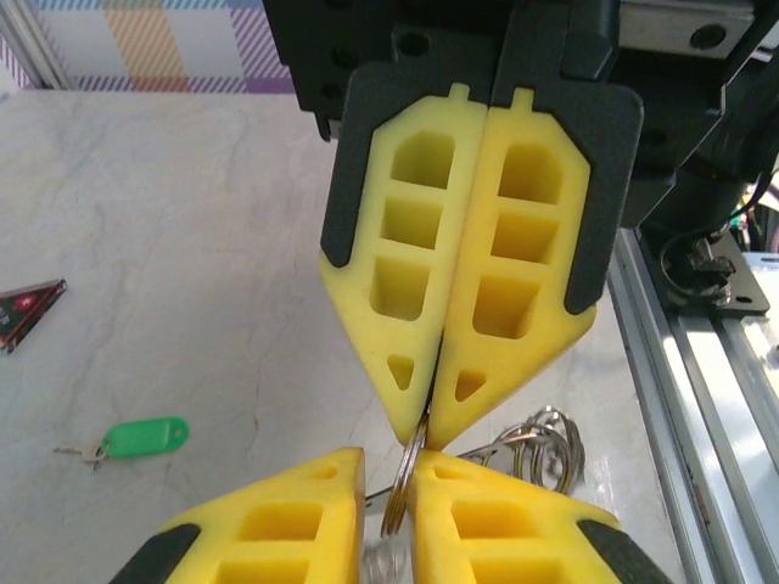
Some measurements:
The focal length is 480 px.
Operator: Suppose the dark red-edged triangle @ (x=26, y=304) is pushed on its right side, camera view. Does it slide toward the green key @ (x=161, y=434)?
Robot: no
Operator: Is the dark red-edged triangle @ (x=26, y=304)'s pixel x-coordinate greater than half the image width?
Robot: no
